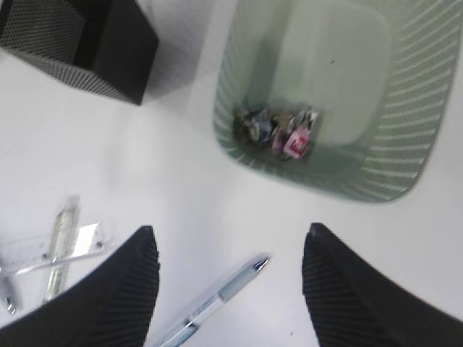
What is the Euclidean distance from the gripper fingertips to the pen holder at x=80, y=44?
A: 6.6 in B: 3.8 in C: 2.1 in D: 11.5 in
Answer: D: 11.5 in
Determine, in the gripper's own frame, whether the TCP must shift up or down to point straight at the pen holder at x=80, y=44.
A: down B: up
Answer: B: up
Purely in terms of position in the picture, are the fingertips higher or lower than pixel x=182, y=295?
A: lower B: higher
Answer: B: higher
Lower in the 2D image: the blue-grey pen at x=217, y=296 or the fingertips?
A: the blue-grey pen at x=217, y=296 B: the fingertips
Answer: A: the blue-grey pen at x=217, y=296
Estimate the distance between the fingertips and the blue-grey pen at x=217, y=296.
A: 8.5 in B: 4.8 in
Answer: A: 8.5 in
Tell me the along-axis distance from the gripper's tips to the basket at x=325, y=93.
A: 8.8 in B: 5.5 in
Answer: A: 8.8 in
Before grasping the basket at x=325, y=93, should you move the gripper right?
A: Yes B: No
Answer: A: Yes
